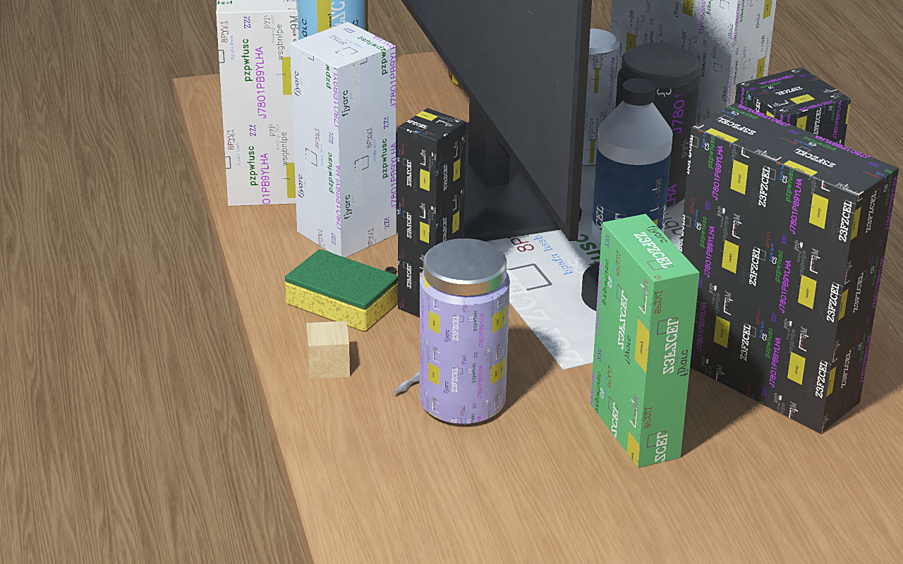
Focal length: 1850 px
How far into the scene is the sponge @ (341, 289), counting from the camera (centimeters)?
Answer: 165 centimeters
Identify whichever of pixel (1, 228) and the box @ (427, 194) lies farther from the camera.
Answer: pixel (1, 228)
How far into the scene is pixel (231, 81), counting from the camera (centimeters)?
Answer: 176 centimeters
